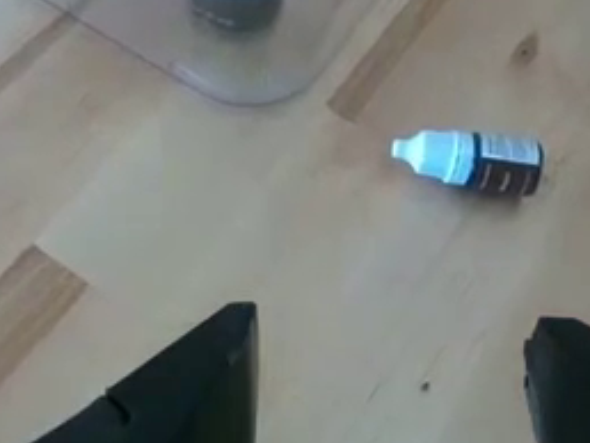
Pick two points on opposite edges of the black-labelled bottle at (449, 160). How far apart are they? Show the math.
Real size ≈ 4.9 cm
Edges: (391, 155), (541, 169)
Size in pixels = √((541 - 391)² + (169 - 155)²) = 151 px
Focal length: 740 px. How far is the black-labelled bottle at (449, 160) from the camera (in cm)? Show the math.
Depth = focal length · real size / size in pixels = 740 · 4.9 / 151 = 24.0 cm
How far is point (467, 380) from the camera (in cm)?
22.7
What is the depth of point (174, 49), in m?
0.260
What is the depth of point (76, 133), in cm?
24.2
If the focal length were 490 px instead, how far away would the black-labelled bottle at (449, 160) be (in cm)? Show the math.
Depth = focal length · real size / size in pixels = 490 · 4.9 / 151 = 15.9 cm
